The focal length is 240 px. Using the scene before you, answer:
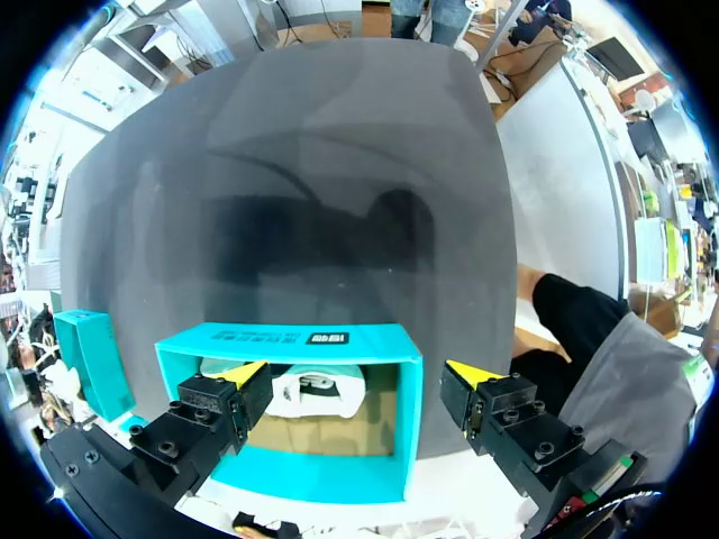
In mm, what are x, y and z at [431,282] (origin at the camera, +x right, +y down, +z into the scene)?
(122, 13, 379)

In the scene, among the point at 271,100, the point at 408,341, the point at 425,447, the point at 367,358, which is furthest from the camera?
the point at 425,447

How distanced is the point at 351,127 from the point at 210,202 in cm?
29.5

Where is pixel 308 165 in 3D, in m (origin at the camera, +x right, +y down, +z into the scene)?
(-0.085, -0.187, 0.370)

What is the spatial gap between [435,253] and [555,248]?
2.423 ft

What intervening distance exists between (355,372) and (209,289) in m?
0.303

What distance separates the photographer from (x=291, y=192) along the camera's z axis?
373 mm

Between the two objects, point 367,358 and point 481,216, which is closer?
point 367,358

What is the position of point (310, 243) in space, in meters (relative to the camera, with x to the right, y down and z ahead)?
(-0.077, -0.051, 0.377)

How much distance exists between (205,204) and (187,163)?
0.415 feet

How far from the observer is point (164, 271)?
0.380m

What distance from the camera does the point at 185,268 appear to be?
379mm

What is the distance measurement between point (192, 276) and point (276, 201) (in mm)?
223

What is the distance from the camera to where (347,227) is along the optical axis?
375 mm

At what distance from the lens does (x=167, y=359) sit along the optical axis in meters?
0.260

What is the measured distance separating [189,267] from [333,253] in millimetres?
290

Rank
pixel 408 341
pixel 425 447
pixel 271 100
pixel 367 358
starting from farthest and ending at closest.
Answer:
1. pixel 425 447
2. pixel 271 100
3. pixel 408 341
4. pixel 367 358

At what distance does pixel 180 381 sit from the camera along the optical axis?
0.280 metres

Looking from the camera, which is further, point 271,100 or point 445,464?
point 445,464

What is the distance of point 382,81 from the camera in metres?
0.359

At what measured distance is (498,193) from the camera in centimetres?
37.1

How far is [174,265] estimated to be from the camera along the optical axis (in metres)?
0.379

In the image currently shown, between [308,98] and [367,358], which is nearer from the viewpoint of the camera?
[367,358]
